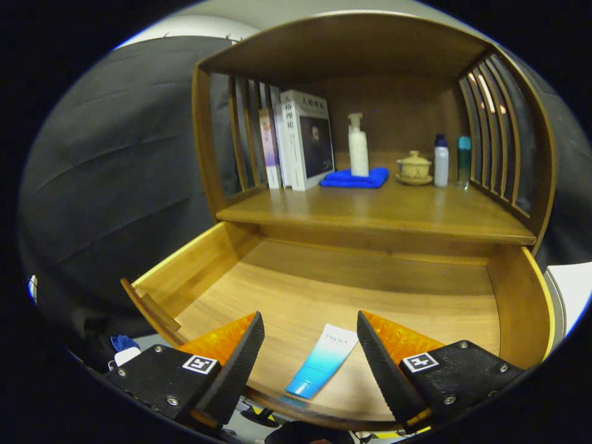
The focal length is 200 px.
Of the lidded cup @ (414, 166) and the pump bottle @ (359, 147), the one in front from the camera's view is the lidded cup.
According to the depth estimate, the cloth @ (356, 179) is 0.414 m from the camera.
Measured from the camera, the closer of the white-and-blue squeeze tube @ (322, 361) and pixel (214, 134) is the white-and-blue squeeze tube @ (322, 361).
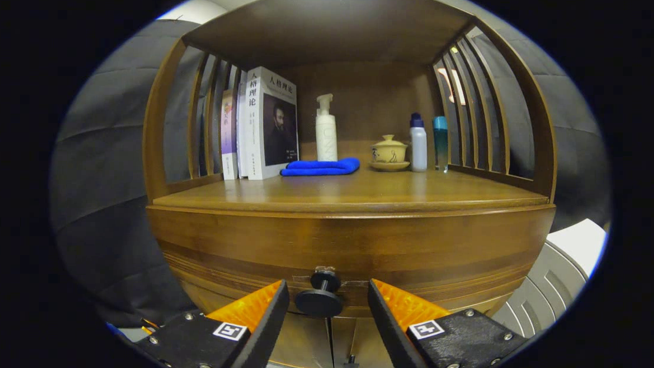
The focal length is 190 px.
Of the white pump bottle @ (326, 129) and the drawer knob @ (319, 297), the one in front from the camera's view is the drawer knob.
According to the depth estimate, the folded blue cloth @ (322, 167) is 0.354 m from the camera.
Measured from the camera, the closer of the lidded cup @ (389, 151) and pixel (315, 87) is the lidded cup @ (389, 151).
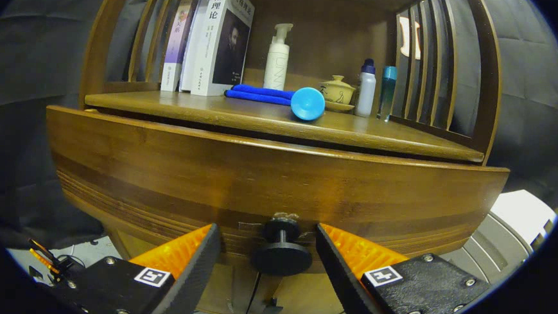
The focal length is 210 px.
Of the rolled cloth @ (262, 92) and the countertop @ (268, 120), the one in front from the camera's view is the countertop.
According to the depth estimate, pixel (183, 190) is 0.147 m from the camera.
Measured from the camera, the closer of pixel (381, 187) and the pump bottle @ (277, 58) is pixel (381, 187).
